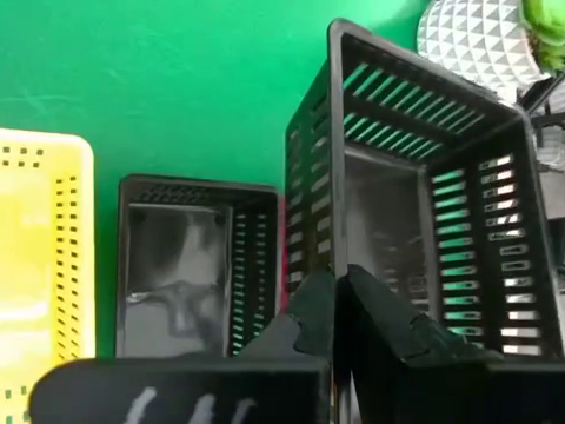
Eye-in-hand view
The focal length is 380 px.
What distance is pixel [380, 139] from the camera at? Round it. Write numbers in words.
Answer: Eighteen centimetres.
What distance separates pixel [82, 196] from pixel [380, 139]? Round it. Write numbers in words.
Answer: Fifteen centimetres.
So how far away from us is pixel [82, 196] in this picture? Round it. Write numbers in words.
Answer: Twenty centimetres.
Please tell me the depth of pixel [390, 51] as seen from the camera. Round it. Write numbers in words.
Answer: Thirteen centimetres.
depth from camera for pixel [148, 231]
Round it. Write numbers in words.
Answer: Twenty-seven centimetres.
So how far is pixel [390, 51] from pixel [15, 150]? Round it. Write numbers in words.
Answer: Eighteen centimetres.
